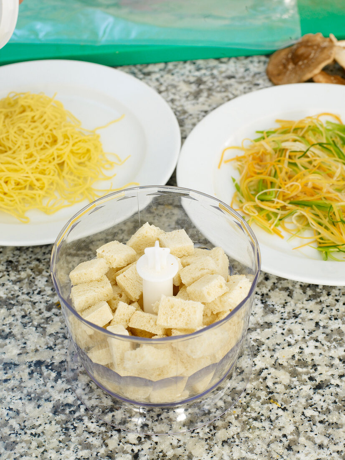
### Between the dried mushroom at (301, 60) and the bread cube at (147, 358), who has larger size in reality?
the dried mushroom

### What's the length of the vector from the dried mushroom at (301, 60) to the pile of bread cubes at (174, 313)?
46.9 cm

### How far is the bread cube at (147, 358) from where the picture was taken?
38.5 cm

